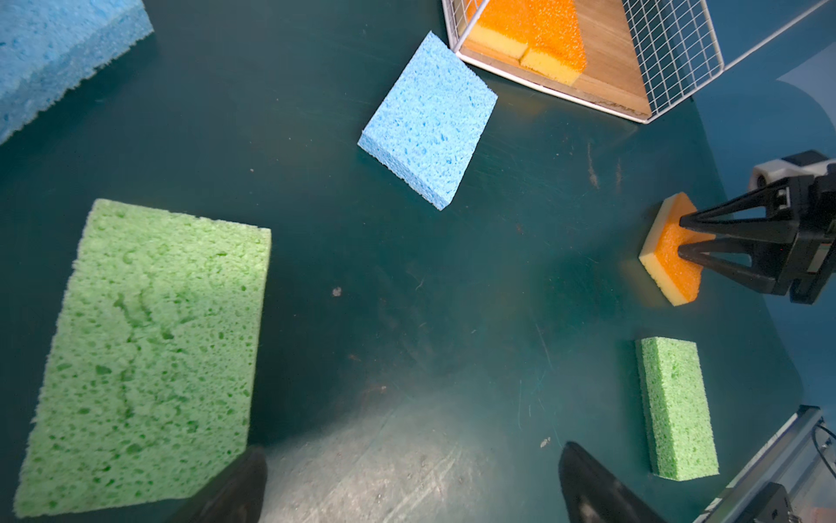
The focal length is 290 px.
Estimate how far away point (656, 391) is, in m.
0.27
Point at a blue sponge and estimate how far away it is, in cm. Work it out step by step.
Pixel: (425, 127)
Endpoints: (390, 90), (475, 147)
Size in pixels = sqrt((475 - 390)^2 + (147 - 90)^2) = 102 px
True size: about 7.2 cm
Distance = focal length * true size / size in pixels = 290 * 7.2 / 102 = 20.5 cm
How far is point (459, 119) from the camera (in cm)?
22.5
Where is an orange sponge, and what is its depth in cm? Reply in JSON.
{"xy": [677, 275], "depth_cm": 31.2}
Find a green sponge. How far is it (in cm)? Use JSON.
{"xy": [143, 411], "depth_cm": 11.6}
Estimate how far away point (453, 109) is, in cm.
22.4
